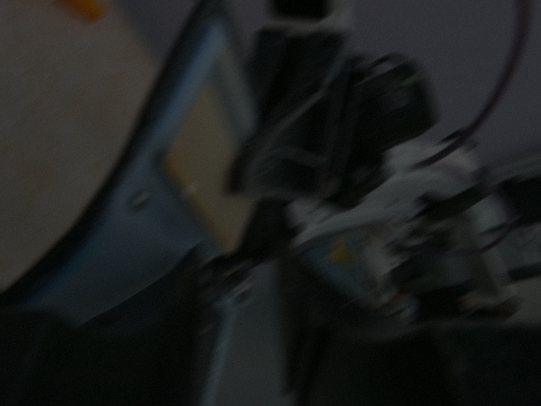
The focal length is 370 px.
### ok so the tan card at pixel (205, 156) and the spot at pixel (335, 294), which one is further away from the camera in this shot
tan card at pixel (205, 156)

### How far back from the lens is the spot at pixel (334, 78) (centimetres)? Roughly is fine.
22

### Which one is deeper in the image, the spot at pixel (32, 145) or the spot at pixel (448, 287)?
spot at pixel (448, 287)

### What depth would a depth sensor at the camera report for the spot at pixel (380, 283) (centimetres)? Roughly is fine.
149

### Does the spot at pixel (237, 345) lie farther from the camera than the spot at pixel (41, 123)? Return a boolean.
True

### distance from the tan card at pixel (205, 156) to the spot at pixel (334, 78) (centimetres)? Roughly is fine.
12

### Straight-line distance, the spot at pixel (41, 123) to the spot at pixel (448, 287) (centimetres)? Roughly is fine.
475

